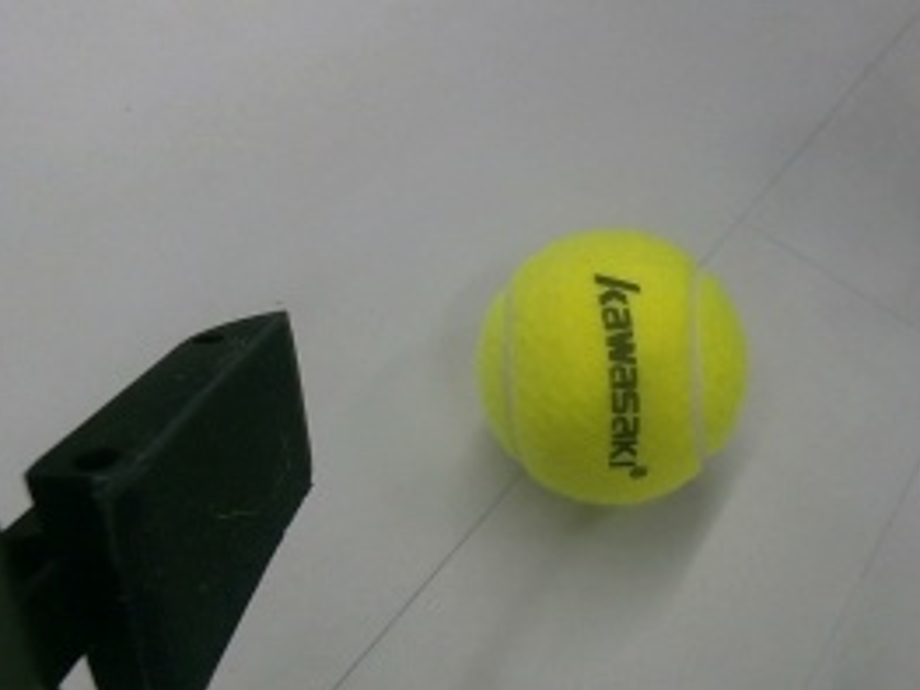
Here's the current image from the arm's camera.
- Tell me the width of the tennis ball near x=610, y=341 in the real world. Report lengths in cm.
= 6
